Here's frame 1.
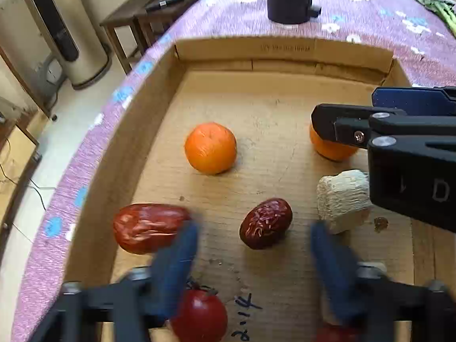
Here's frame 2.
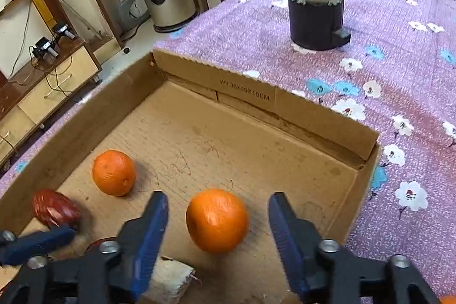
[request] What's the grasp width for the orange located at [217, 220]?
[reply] Just about 32 millimeters.
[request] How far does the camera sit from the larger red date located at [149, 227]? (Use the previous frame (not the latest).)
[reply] Close to 118 millimeters.
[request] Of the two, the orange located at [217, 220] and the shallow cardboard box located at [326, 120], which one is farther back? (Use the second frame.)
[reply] It's the shallow cardboard box.
